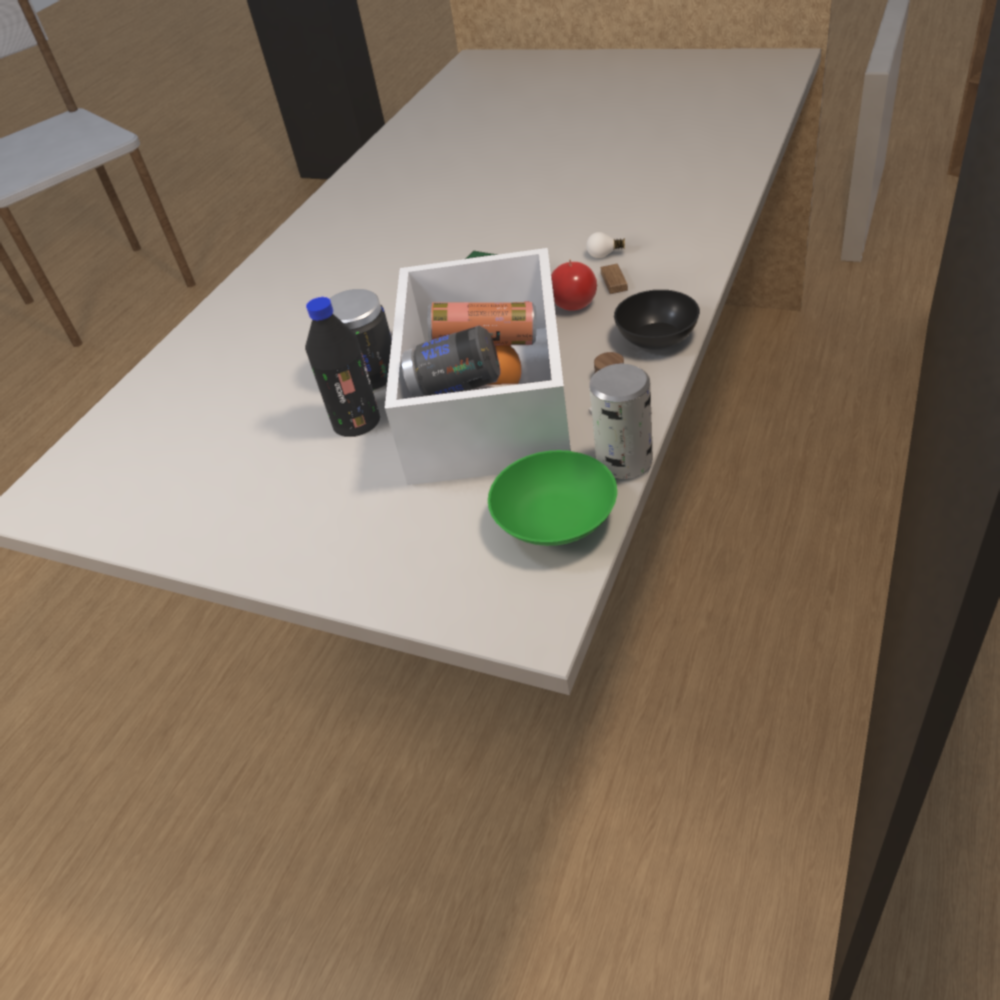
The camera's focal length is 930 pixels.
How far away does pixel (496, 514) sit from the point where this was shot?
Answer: 1.02 m
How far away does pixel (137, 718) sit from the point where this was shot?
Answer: 1.71 m
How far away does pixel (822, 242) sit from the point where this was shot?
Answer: 2.51 m
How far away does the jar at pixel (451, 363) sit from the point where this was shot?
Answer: 1.05 m
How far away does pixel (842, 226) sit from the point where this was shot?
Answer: 2.56 m
